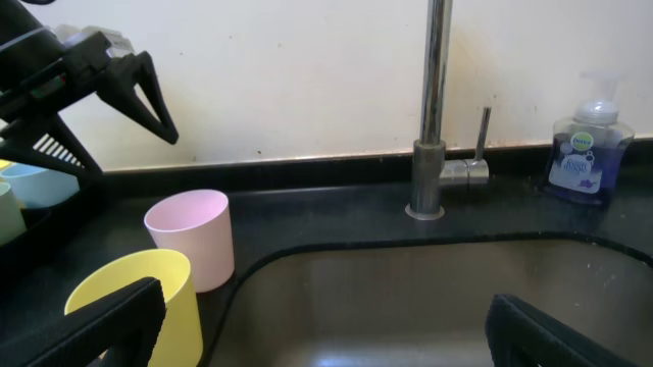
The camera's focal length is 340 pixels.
[request] When the faucet is moved to the pink cup, does it go right or left in the photo? Format: JSON
[reply] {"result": "left"}
[request] Assuming the faucet stays put, should the pink cup be carried down or up in the picture to reach it? Format: JSON
[reply] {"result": "up"}
[request] If the camera-carrying gripper advances 6.4 centimetres, do the fingertips stop short of the point even with the pink cup? Format: JSON
[reply] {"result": true}
